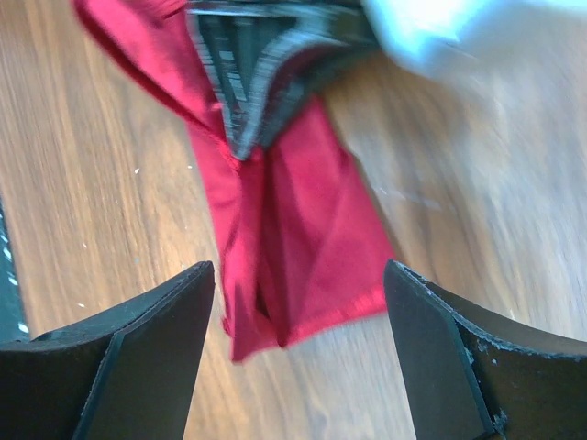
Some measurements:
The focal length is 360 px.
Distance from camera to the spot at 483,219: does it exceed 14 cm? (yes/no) Yes
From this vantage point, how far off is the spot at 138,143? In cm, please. Approximately 26.0 cm
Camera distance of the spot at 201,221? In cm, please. Approximately 24.5 cm
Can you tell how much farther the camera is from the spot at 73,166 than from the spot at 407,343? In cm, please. Approximately 16.3 cm
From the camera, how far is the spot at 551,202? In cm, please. Approximately 17.4 cm
